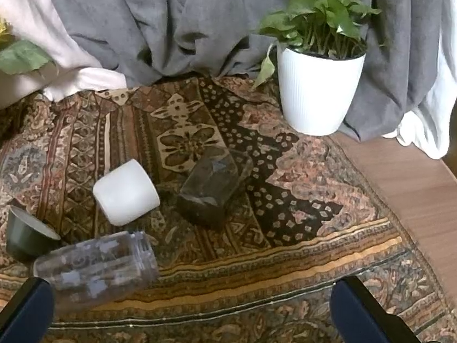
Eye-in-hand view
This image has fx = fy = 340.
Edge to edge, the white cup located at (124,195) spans seven centimetres.
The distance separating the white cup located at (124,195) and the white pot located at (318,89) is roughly thirty-one centimetres.
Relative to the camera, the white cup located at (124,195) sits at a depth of thirty-nine centimetres.
